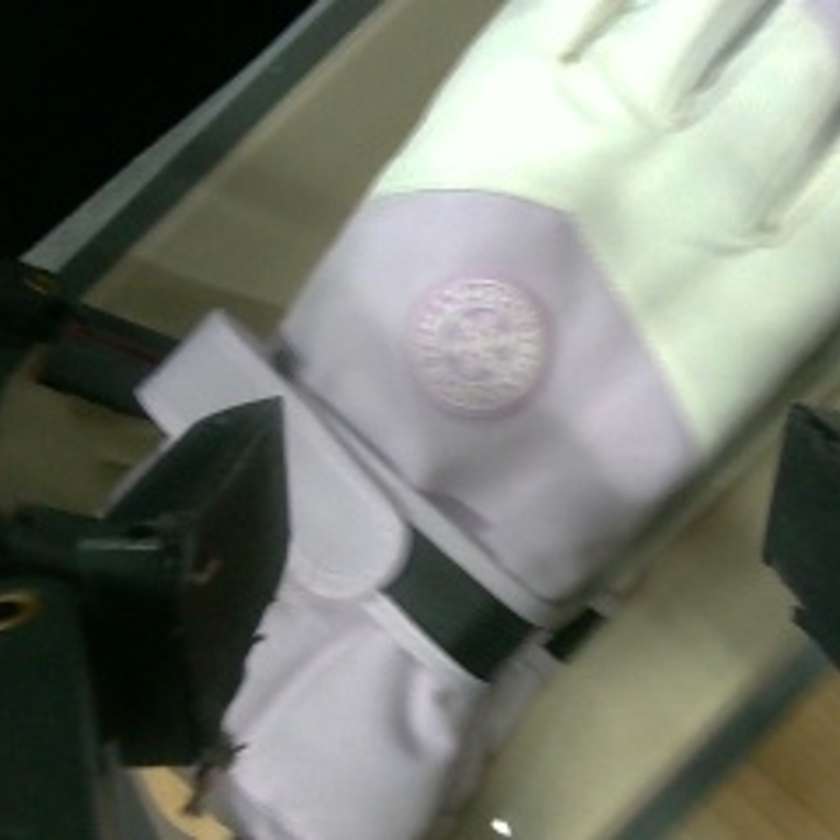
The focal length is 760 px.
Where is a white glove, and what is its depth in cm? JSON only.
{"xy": [649, 197], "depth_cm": 15.7}
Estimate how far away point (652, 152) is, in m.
0.158
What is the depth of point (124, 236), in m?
0.208
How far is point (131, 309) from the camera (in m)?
0.217
